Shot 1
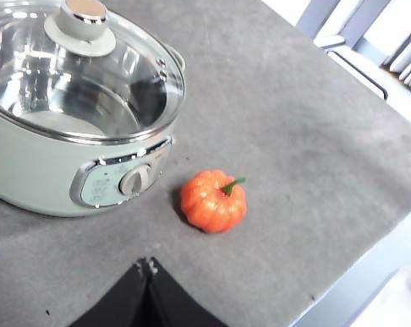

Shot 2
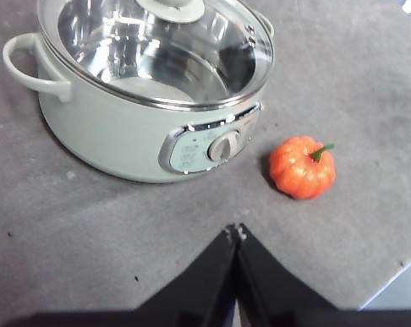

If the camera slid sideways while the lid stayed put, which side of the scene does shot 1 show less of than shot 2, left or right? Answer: left
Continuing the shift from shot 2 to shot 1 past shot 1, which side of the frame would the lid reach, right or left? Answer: left
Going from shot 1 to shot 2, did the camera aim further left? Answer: yes
